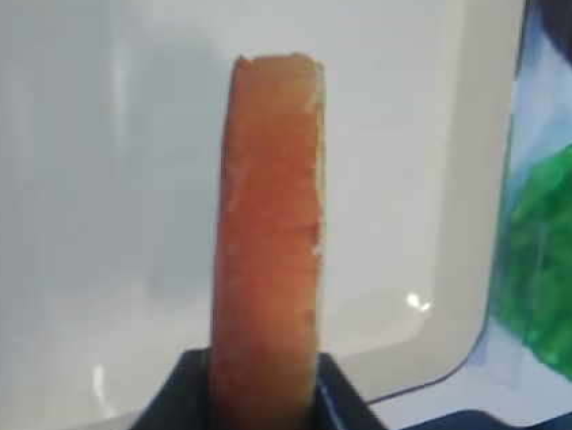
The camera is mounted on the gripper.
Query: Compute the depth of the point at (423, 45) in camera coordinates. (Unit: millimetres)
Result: 274mm.
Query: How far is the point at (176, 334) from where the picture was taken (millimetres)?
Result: 247mm.
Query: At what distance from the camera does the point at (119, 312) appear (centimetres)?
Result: 23.3cm.
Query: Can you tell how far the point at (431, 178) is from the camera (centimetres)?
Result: 29.6cm.
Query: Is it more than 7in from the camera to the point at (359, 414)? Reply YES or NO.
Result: NO.
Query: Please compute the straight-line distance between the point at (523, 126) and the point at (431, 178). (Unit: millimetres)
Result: 55mm.
